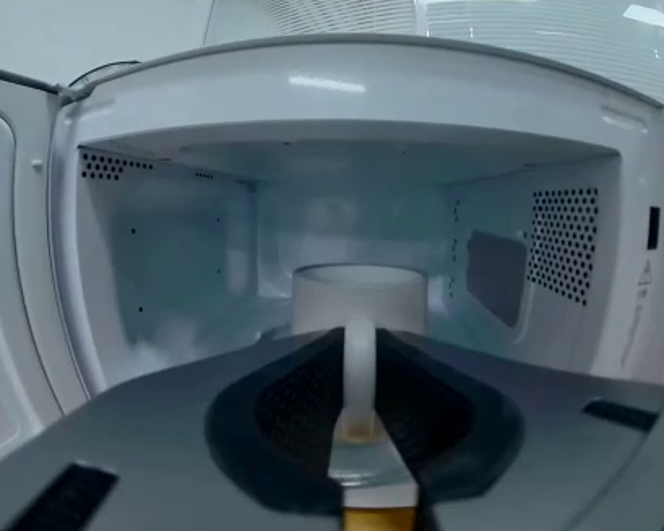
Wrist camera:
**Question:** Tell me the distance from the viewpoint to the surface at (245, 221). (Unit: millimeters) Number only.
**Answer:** 333

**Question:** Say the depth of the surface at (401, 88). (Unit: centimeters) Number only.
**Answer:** 6.8

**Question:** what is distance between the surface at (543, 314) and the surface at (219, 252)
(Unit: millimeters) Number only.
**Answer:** 322

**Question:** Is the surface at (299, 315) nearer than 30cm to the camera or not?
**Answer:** Yes.

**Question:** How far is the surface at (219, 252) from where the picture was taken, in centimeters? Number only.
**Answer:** 29.2

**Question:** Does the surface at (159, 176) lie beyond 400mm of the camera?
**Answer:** No.

